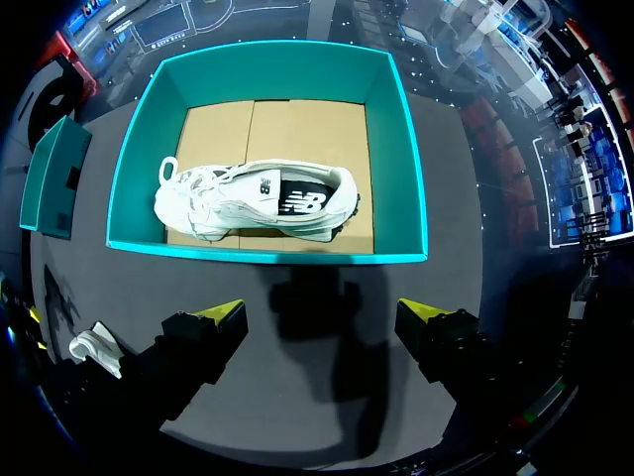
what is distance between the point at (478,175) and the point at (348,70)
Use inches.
Close to 14.9 inches.
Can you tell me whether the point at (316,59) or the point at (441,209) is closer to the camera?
The point at (316,59) is closer to the camera.
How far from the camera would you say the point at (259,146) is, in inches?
The point at (259,146) sits about 12.7 inches away.
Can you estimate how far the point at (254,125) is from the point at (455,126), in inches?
18.1 inches
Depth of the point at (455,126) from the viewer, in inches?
Maybe 15.7 inches.
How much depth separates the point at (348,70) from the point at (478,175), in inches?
About 4.8 inches.
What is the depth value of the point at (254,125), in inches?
That's 12.8 inches.
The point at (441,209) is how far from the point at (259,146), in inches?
13.9 inches
